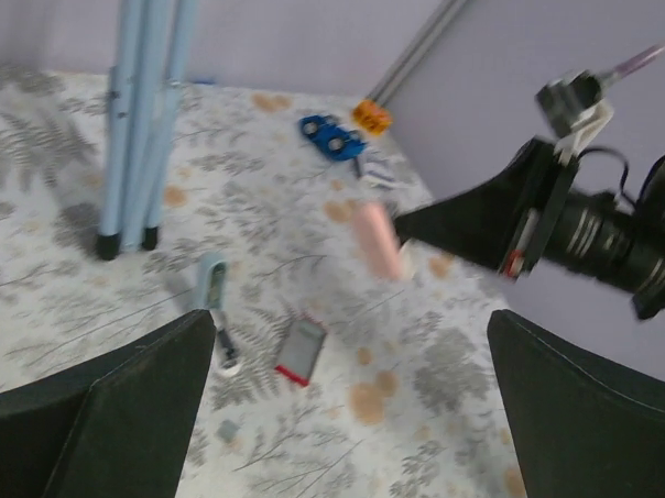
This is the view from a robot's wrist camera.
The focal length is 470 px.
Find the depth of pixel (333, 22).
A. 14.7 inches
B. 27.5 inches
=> B. 27.5 inches
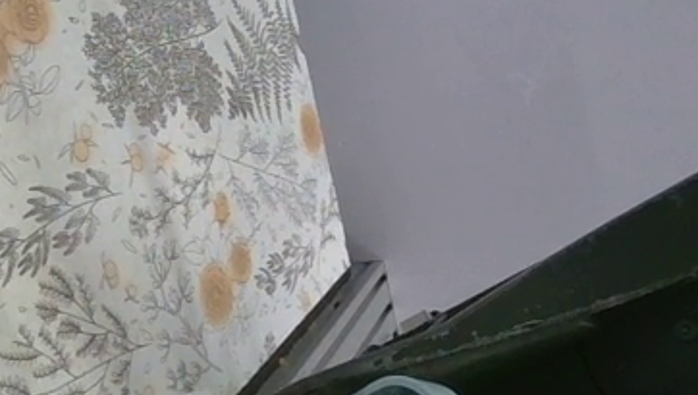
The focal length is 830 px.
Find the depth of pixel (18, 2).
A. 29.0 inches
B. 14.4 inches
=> B. 14.4 inches
